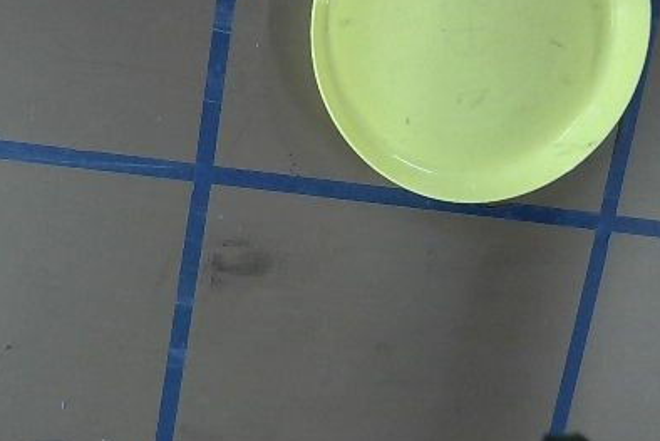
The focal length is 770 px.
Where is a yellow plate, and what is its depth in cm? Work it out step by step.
Location: (479, 15)
Endpoints: (312, 21), (649, 21)
Span in pixels = 649 − 312 = 337 px
Actual span ≈ 18.3 cm
Depth = focal length × actual span / span in pixels = 770 × 18.3 / 337 = 41.8 cm
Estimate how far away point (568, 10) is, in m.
0.422
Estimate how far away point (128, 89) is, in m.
0.407
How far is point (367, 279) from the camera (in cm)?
44.1
